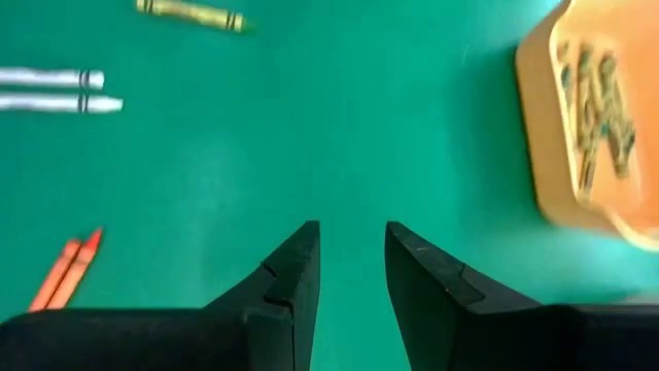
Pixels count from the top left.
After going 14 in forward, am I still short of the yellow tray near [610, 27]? no
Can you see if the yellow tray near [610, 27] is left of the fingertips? no
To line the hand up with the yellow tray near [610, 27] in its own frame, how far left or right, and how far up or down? right: 9.9 in and up: 3.3 in
